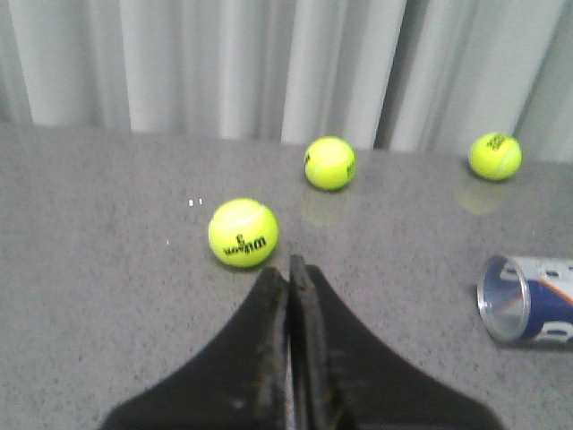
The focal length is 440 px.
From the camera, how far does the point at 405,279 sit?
453 mm

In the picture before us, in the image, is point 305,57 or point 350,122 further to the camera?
point 350,122

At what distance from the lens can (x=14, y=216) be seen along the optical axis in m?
0.485

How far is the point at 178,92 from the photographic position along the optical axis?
66.6cm

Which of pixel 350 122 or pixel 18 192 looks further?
pixel 350 122

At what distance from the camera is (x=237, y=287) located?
423 mm

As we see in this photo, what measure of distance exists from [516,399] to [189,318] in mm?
275

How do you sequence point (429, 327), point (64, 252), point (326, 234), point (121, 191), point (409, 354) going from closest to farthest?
1. point (409, 354)
2. point (429, 327)
3. point (64, 252)
4. point (326, 234)
5. point (121, 191)

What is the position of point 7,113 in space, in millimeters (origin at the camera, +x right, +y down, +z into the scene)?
(-432, -126, 685)

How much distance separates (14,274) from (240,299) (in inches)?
8.40

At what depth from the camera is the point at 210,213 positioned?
517 mm

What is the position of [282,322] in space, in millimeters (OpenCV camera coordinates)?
(-1, 27, 95)

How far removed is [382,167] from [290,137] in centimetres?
15.1

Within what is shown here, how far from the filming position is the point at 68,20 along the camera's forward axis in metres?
0.602

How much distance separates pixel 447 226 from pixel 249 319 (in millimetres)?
493

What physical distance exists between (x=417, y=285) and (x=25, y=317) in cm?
36.3

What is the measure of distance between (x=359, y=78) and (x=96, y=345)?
485 mm

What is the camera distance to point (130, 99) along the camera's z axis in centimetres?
64.5

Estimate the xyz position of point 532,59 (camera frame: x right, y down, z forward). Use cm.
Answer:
(34.2, -18.9, 61.8)

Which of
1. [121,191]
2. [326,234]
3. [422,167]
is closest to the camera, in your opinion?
[326,234]

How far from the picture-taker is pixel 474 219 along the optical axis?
553mm

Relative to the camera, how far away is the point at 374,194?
1.915 ft

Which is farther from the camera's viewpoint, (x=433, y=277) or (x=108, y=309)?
(x=433, y=277)
